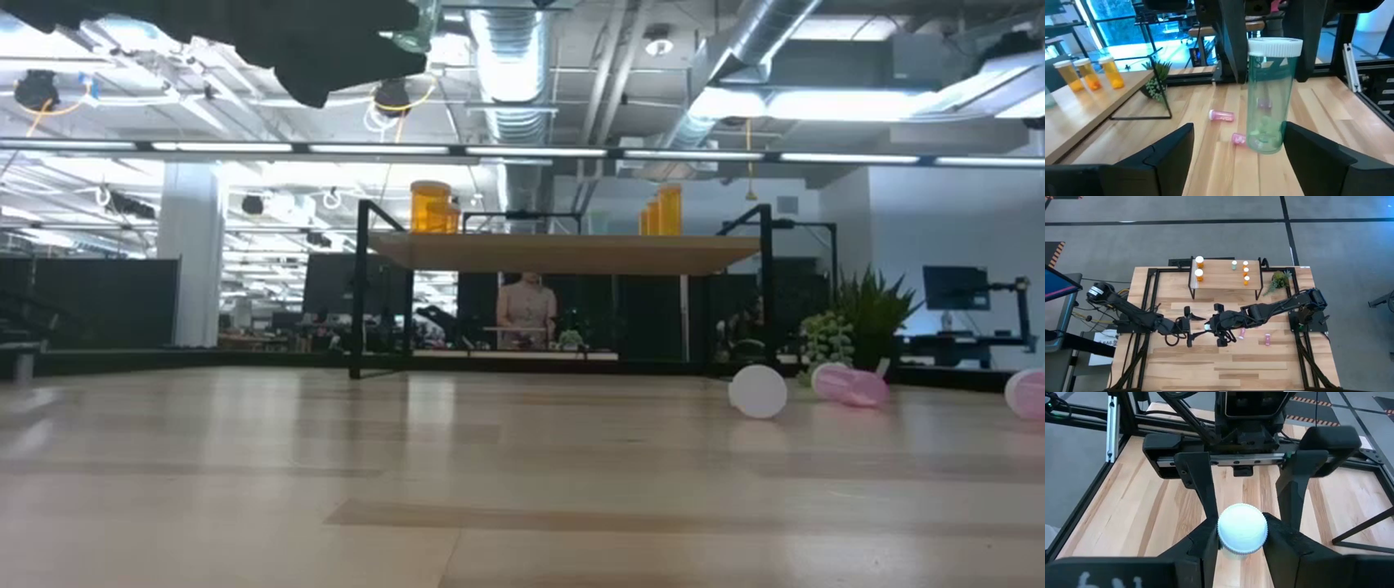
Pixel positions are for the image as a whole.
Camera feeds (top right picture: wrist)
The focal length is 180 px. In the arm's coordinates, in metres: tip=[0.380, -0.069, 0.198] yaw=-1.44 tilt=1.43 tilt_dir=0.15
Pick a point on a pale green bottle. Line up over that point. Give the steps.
Pale green bottle: pixel (1269, 95)
Where the gripper would land: (1237, 130)
Offset right in the picture ≈ 0.017 m
Offset up in the picture ≈ -0.008 m, ignoring height (the point only appears above the landing spot because of the viewpoint)
Picture right, in the arm's axes = (cos(yaw), sin(yaw)) = (cos(-1.44), sin(-1.44)) = (0.130, -0.991)
Picture up, in the arm's axes = (-sin(yaw), cos(yaw)) = (0.991, 0.130)
Move = offset right × picture right + offset up × picture up = 0.017 × (0.130, -0.991) + (-0.008) × (0.991, 0.130) = (-0.006, -0.018) m
New position = tip + move = (0.380, -0.069) + (-0.006, -0.018) = (0.374, -0.087) m
Length of the move = √((-0.006)² + (-0.018)²) = 0.019 m
Lined up before moving (within 0.02 m)? 0.019 < 0.02, so yes
